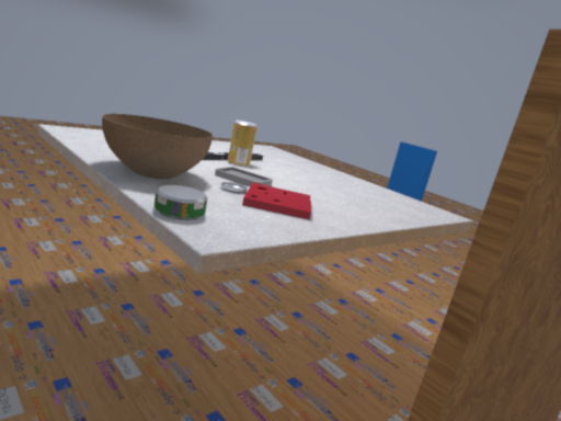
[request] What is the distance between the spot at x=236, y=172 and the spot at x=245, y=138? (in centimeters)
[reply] around 14.4 centimetres
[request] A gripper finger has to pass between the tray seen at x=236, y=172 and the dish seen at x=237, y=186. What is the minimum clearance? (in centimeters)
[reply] around 3.6 centimetres
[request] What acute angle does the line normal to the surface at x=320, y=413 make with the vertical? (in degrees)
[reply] around 0°
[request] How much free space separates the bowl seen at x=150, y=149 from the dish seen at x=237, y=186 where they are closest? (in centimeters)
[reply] around 6.3 centimetres
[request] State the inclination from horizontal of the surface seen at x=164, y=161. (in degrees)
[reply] around 56°
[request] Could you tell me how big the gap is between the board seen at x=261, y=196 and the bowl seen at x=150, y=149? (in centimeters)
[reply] around 11.7 centimetres
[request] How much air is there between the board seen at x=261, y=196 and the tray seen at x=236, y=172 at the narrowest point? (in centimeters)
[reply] around 1.3 centimetres
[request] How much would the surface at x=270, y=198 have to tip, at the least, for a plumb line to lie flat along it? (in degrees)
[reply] around 89°
